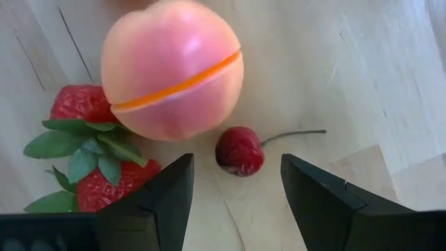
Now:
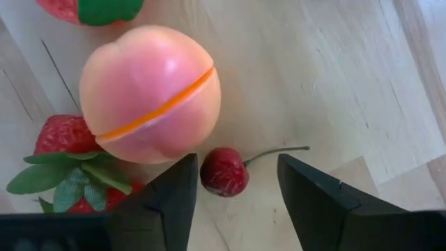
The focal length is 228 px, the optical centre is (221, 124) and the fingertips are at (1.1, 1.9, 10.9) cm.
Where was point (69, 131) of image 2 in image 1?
[86, 99]
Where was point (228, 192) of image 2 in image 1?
[243, 171]
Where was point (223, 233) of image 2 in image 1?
[233, 214]
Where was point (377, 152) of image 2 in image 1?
[393, 141]
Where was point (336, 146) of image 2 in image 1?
[353, 132]
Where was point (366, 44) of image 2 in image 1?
[390, 30]
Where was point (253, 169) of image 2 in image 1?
[269, 150]
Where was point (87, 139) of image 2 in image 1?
[103, 109]
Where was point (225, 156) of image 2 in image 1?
[242, 135]
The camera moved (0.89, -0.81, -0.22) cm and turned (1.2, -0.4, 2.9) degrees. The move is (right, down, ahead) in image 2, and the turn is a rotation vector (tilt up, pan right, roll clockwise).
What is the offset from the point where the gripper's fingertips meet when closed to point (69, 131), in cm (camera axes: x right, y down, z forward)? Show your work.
Match in image 1: (86, 99)
Lens distortion: small
With the camera's turn undone = (86, 99) rotated by (-1.2, 0.4, -2.9) degrees = (87, 111)
Disparity in y = 111 - 131 = -20 px
Pixels from centre = 111 - 124 = -13 px
Depth = (focal length · move down - pixels from centre · move ahead) / disparity = (228 · (-0.81) - (-13) · (-0.22)) / (-20) = (-184.68 - 2.86) / (-20) = -187.54 / (-20) = 9.4 cm
Right of the camera = (x - centre x) · depth / focal length = (69 - 221) · 9.4 / 228 = -6.3 cm
Down from the camera = (y - centre y) · depth / focal length = (131 - 124) · 9.4 / 228 = 0.3 cm
Offset = (right, down, depth) - fingertips = (-6.3, 0.3, 9.4) - (1.1, 1.9, 10.9) = (-7.4, -1.6, -1.5) cm
Would the fingertips close on that exact spot? no
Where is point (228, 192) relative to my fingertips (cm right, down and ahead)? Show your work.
Match in image 1: (243, 171)
Lens distortion: small
With the camera's turn undone = (243, 171) rotated by (-1.2, 0.4, -2.9) degrees = (247, 175)
Disparity in x = 247 - 228 = 19 px
Pixels from centre = 247 - 221 = 26 px
Depth = (focal length · move right - pixels from centre · move ahead) / disparity = (228 · 0.89 - 26 · (-0.22)) / 19 = (202.92 - (-5.72)) / 19 = 208.64 / 19 = 11.0 cm
Right of the camera = (x - centre x) · depth / focal length = (228 - 221) · 11.0 / 228 = 0.3 cm
Down from the camera = (y - centre y) · depth / focal length = (192 - 124) · 11.0 / 228 = 3.3 cm
Offset = (right, down, depth) - fingertips = (0.3, 3.3, 11.0) - (1.1, 1.9, 10.9) = (-0.8, 1.4, 0.1) cm
Would the fingertips close on that exact spot? maybe
